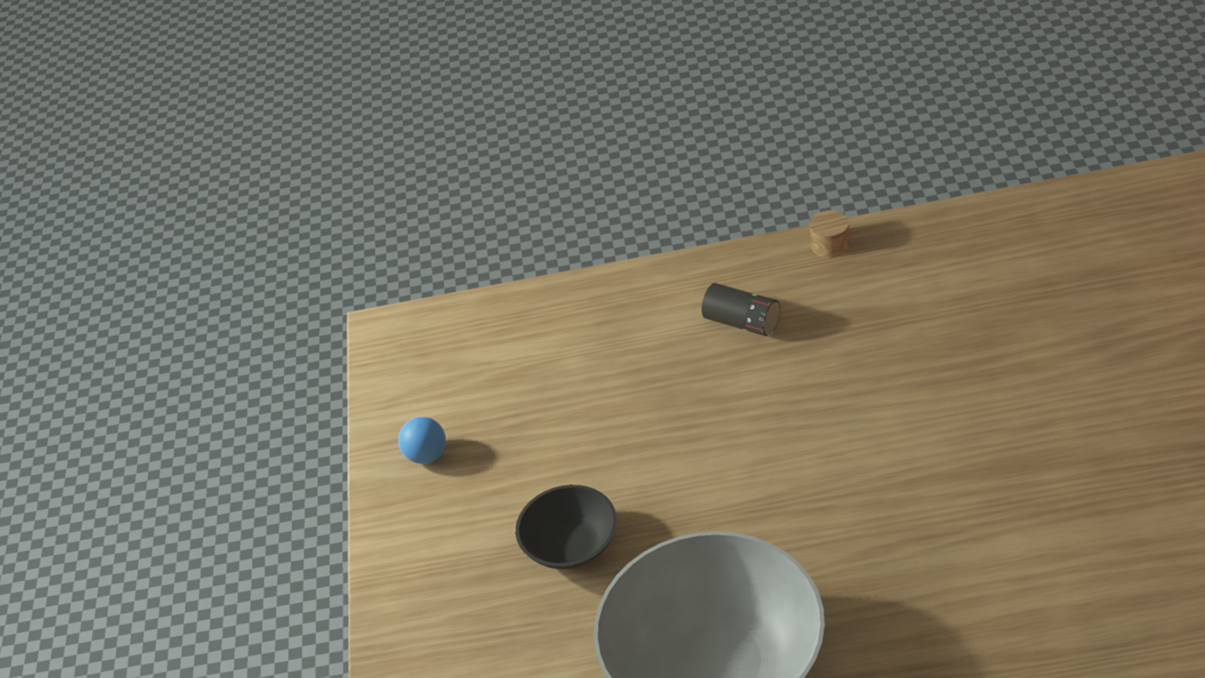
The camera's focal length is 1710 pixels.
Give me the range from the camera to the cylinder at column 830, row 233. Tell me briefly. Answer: 1.54 m or so.
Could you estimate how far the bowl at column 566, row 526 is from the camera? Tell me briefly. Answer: I'd say 1.38 m.
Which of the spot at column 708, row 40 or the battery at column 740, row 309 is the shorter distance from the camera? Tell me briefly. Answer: The battery at column 740, row 309, by the look of it.
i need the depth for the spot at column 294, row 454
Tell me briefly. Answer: Looks like 2.64 m.
